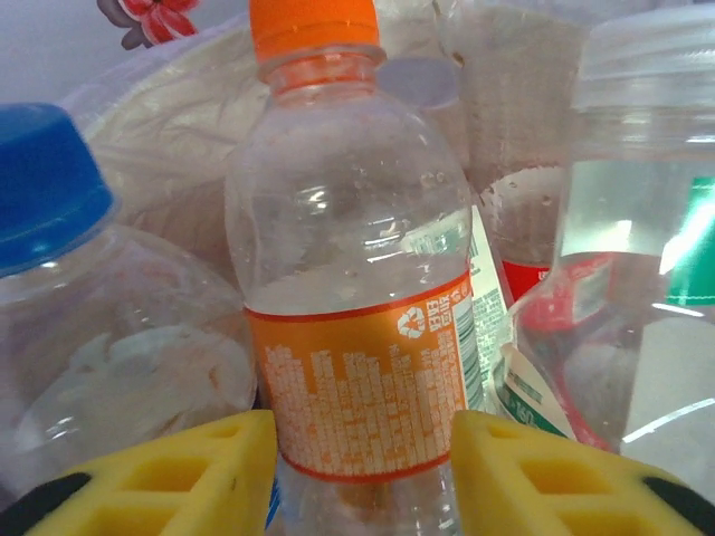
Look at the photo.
**Question:** how far from the orange cap are the gripper tips right now
1) 74.7 cm
2) 8.7 cm
3) 17.8 cm
4) 36.4 cm
**Answer:** 2

**Question:** what correction lines the end effector up with the bottle at (349, 214)? horizontal and vertical
1) left: 0.3 cm, down: 3.4 cm
2) left: 0.3 cm, up: 3.4 cm
**Answer:** 2

**Question:** how far forward must the claw go to be level with the bottle at (349, 214)
1) 2.4 cm
2) 4.5 cm
**Answer:** 1

